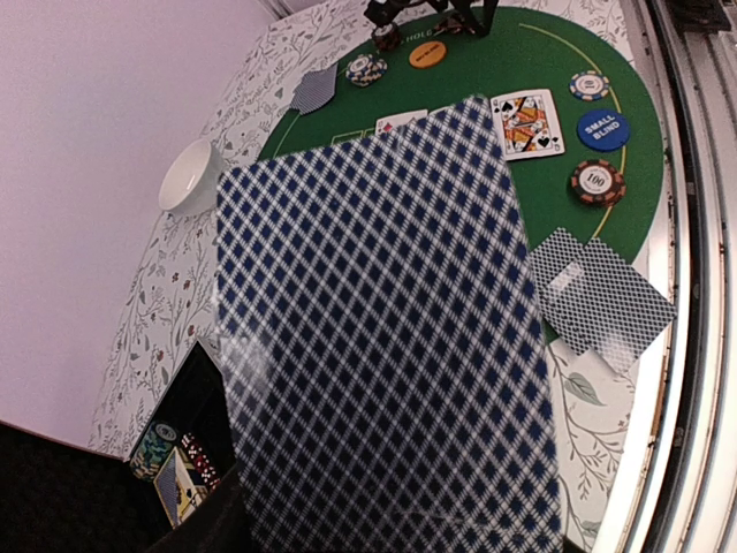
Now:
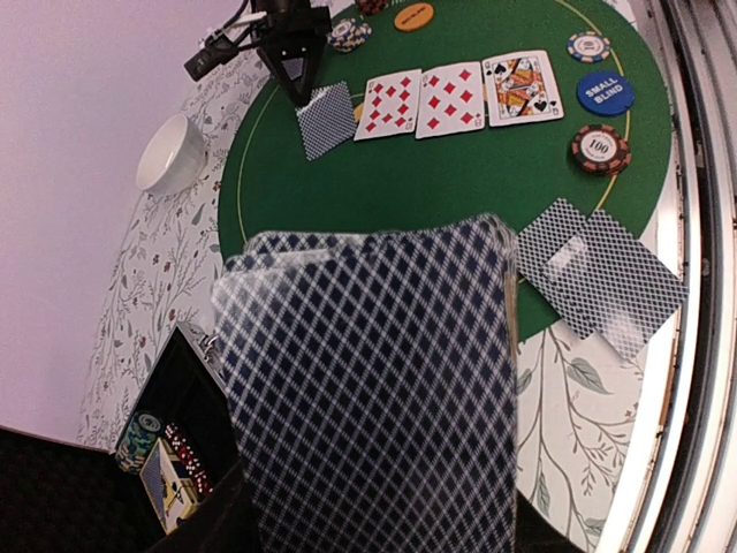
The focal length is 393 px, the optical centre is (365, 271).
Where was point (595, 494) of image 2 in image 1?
[591, 499]
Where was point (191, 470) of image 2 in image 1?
[207, 478]
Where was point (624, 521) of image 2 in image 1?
[619, 526]
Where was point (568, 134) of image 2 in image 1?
[568, 168]
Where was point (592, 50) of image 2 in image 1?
[592, 88]
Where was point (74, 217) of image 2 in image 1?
[95, 232]
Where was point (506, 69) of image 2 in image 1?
[512, 107]
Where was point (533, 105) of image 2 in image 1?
[537, 141]
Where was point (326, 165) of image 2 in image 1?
hidden
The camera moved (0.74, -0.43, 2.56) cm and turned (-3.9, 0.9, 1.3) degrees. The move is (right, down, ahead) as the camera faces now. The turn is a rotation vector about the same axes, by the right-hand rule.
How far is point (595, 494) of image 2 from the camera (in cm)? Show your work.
In image 1: (591, 499)
Lens distortion: too large to triangulate
Estimated depth ≈ 18.5 cm
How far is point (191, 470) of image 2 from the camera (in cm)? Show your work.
In image 1: (207, 478)
Lens distortion: too large to triangulate
Estimated depth ≈ 32.3 cm
